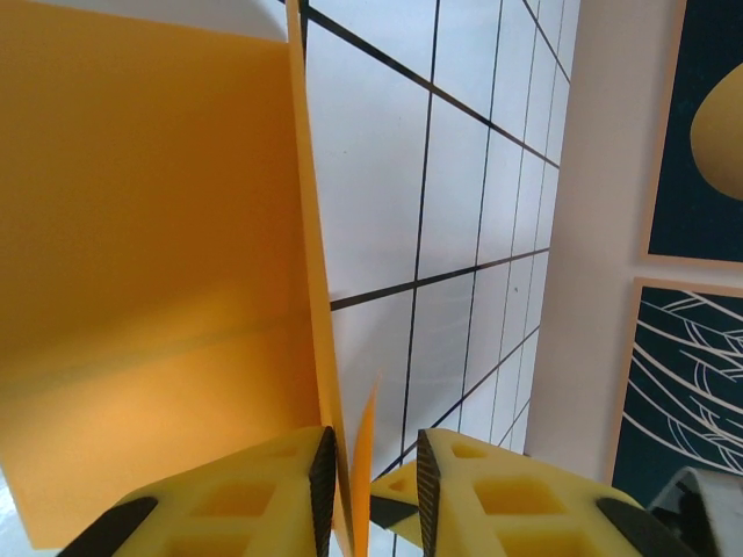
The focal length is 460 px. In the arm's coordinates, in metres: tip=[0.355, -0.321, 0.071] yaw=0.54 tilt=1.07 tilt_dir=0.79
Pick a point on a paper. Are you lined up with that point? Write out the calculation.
Paper: pixel (151, 232)
Spot straight below the gripper: (180, 383)
Offset right in the picture ≈ -0.004 m
Offset up in the picture ≈ 0.041 m
Picture right, in the arm's axes = (cos(yaw), sin(yaw)) = (cos(0.54), sin(0.54)) = (0.858, 0.514)
Picture up, in the arm's axes = (-sin(yaw), cos(yaw)) = (-0.514, 0.858)
Move = offset right × picture right + offset up × picture up = -0.004 × (0.858, 0.514) + 0.041 × (-0.514, 0.858) = (-0.025, 0.033) m
Target = tip + move = (0.355, -0.321) + (-0.025, 0.033) = (0.330, -0.288) m
Length of the move = √((-0.025)² + 0.033²) = 0.041 m
Lined up (within 0.02 m)? 0.041 ≥ 0.02, so no
